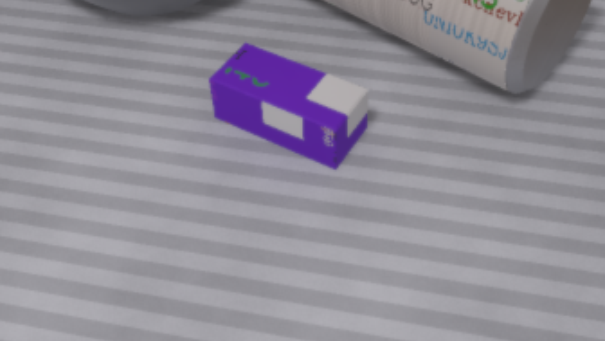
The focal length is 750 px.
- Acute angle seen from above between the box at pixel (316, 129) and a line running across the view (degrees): 31
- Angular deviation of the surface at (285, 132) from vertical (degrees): 0
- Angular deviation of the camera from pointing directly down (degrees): 40
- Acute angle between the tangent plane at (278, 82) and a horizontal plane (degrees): 0
